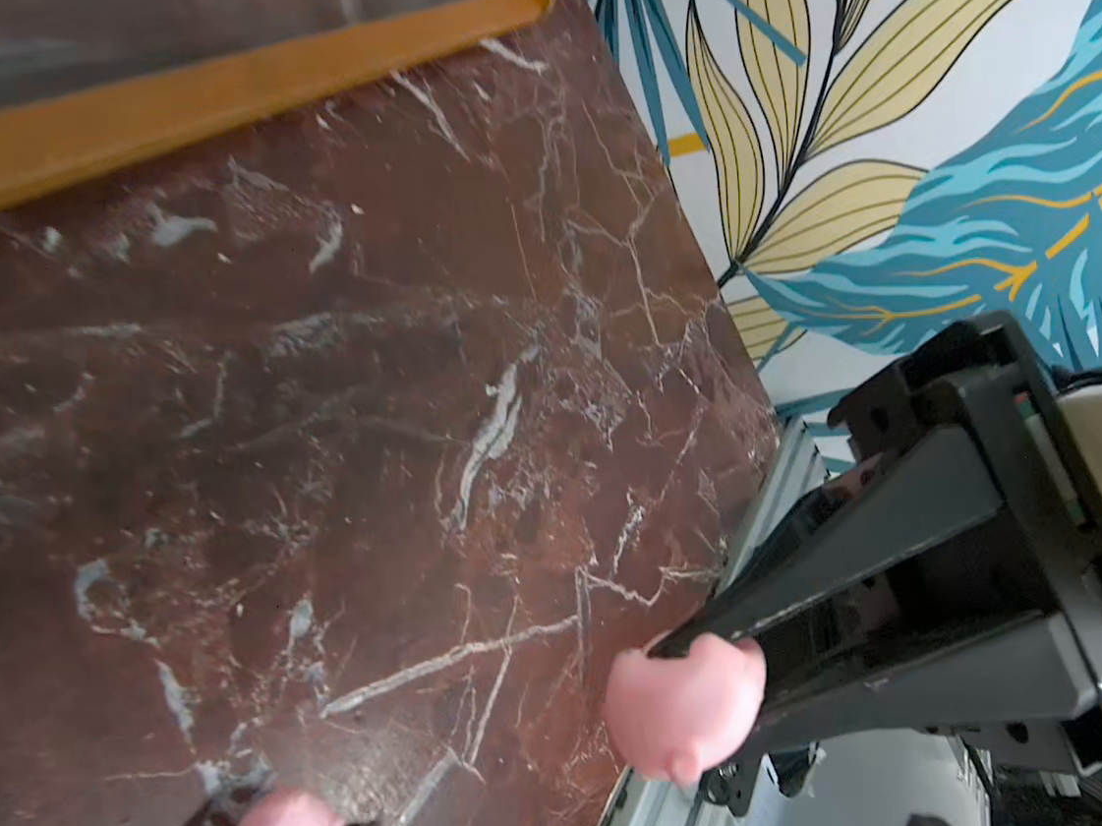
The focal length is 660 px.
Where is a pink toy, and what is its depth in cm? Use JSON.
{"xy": [678, 706], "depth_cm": 12.5}
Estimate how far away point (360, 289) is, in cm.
30.3
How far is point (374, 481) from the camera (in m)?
0.282
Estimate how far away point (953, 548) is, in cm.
16.0
